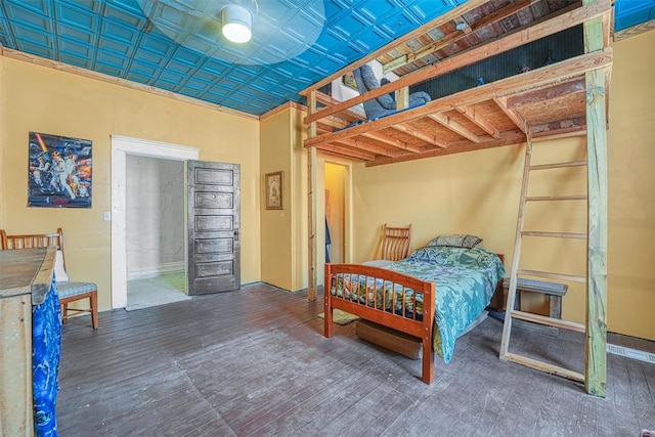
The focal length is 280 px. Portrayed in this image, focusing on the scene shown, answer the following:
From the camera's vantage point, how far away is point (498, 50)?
7.29ft

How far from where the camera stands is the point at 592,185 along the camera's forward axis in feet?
6.61

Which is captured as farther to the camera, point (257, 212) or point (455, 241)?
point (257, 212)

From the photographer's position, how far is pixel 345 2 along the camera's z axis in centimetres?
244

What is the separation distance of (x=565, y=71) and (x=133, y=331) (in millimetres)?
4574

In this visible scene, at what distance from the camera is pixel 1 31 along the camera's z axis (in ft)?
9.05

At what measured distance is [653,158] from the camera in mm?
2709

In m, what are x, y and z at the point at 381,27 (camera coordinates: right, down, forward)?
(0.54, -1.93, 2.82)

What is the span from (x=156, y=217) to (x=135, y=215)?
1.20 ft

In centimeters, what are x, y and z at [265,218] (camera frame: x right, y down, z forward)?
(-113, 0, 510)

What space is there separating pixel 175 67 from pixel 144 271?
162 inches

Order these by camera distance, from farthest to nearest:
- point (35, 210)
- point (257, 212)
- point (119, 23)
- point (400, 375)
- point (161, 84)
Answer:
point (257, 212), point (161, 84), point (35, 210), point (119, 23), point (400, 375)

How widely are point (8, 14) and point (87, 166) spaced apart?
157cm

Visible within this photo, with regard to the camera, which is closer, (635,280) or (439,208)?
(635,280)

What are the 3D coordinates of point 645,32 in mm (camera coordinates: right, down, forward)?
(3091, -1812, 2723)

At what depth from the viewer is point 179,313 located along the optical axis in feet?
11.8

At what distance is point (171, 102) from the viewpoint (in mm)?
4227

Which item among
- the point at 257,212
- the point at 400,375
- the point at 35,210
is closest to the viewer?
the point at 400,375

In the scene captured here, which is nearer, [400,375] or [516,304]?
[400,375]

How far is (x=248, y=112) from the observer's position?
4.96 metres

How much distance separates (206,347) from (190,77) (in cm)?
336

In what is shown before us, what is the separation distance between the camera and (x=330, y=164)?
239 inches

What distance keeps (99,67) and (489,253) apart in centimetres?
539
